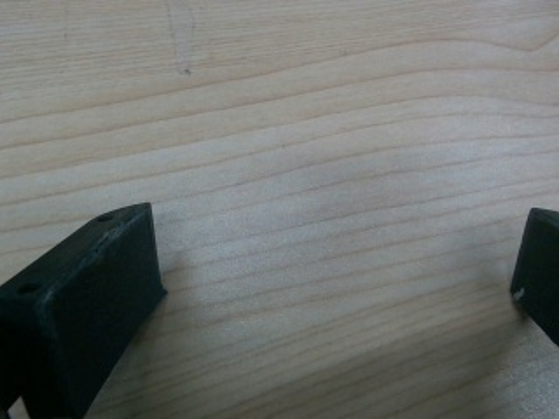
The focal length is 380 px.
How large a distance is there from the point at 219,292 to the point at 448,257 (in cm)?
6.2

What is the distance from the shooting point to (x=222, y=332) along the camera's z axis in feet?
0.313

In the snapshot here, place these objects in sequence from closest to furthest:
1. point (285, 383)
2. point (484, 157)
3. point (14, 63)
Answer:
point (285, 383)
point (484, 157)
point (14, 63)

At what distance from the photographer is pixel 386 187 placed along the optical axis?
110mm

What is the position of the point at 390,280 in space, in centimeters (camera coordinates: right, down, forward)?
(2.9, 1.9, 9.9)

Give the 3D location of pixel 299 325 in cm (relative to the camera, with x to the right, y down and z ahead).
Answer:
(0.5, 2.9, 9.5)

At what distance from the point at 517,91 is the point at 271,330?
112 millimetres

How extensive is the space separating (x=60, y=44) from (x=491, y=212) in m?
0.155

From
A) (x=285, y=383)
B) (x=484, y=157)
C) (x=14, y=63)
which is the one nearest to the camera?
(x=285, y=383)

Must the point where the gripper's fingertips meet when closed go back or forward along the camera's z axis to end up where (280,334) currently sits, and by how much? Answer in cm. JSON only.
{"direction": "back", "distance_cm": 1.8}

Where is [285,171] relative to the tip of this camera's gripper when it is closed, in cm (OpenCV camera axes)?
(-1.4, -1.9, 0.1)

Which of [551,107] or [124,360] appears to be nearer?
[124,360]

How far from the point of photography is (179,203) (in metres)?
0.111

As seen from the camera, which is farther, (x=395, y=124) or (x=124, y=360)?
(x=395, y=124)

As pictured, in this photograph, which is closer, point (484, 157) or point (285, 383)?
point (285, 383)

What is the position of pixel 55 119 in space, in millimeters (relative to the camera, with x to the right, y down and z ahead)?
(-72, -29, 125)

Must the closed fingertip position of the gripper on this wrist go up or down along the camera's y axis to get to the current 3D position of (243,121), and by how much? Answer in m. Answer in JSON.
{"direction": "up", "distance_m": 0.036}

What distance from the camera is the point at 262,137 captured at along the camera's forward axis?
0.119 m

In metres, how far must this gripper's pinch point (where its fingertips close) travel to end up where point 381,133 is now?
0.036

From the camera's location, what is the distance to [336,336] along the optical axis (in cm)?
9.3

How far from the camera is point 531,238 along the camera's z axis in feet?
0.258

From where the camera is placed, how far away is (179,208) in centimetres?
11.0

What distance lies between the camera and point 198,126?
122 millimetres

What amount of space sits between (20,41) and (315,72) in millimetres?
107

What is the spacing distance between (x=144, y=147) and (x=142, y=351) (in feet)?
0.197

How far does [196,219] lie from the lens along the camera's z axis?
0.109m
